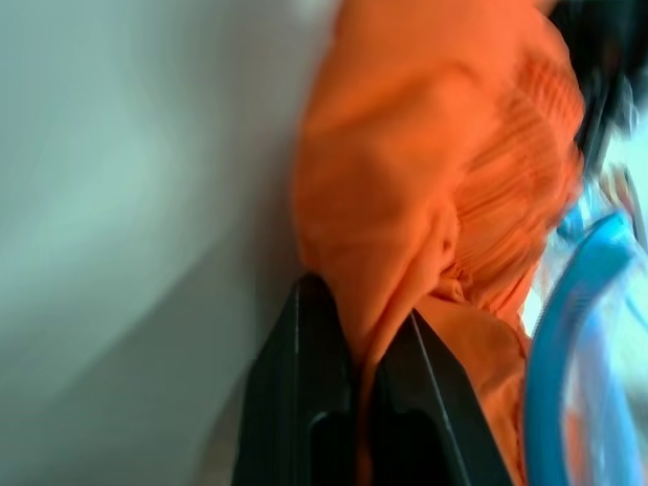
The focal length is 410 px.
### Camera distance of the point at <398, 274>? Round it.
That's 0.07 m.

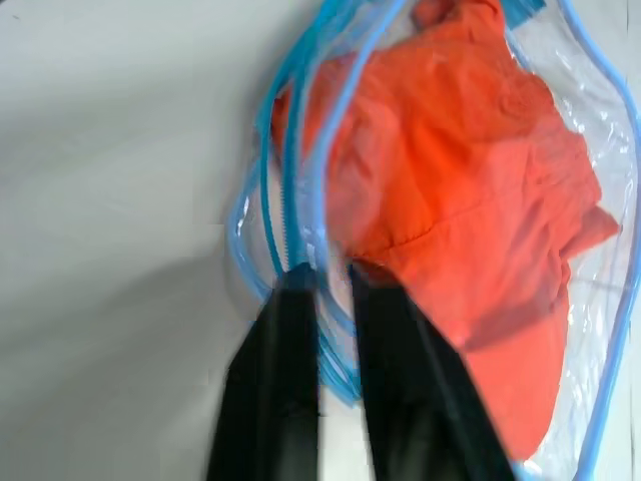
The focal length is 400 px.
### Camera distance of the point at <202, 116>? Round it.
That's 0.13 m.

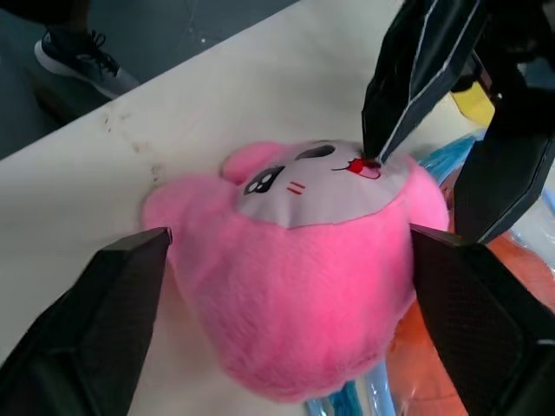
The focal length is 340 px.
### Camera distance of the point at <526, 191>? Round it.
That's 0.11 m.

